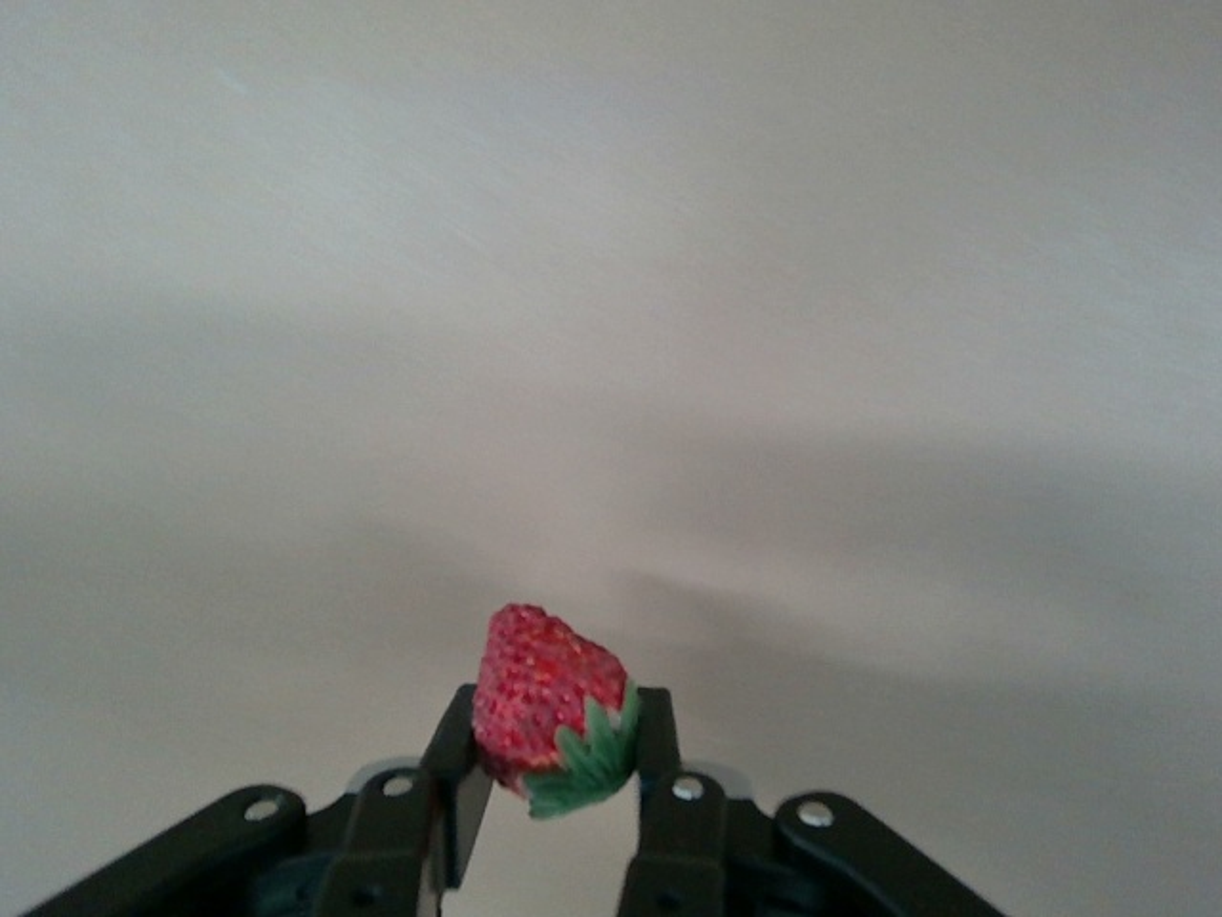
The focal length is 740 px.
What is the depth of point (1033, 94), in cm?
18.7
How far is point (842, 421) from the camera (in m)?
0.207
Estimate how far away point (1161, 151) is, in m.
0.186
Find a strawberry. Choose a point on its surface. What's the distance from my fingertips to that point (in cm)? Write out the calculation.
Where the fingertips would meet: at (567, 730), depth ≈ 16.4 cm
Strawberry: at (554, 721), depth ≈ 12.9 cm
Ahead = object depth - fingertip depth = 12.9 - 16.4 = -3.5 cm
Right of the fingertips ≈ 0.0 cm
Down from the fingertips ≈ -1.4 cm
Straight-line distance = sqrt(ahead^2 + right^2 + down^2) = sqrt((-3.5)^2 + 0.0^2 + (-1.4)^2) = 3.8 cm
